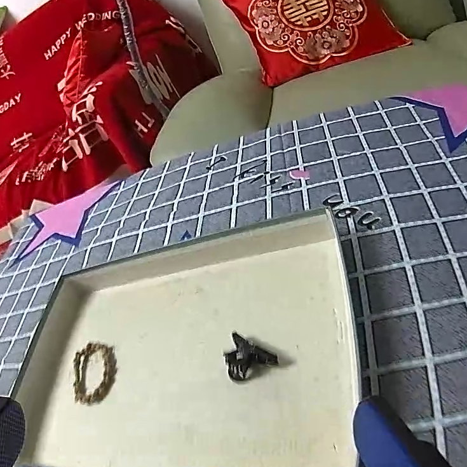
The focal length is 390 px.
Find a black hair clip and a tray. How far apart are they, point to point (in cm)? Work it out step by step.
Black hair clip: at (249, 353), depth ≈ 26.7 cm
Tray: at (171, 419), depth ≈ 27.6 cm
Gap in the image plane ≈ 7.4 cm
Depth gap = 27.6 - 26.7 = 0.9 cm
Total distance = √(gap in the image plane² + depth gap²) = √(7.4² + 0.9²) = 7.5 cm
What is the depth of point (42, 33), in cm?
130.6
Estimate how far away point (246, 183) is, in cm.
43.2
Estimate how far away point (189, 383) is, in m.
0.292
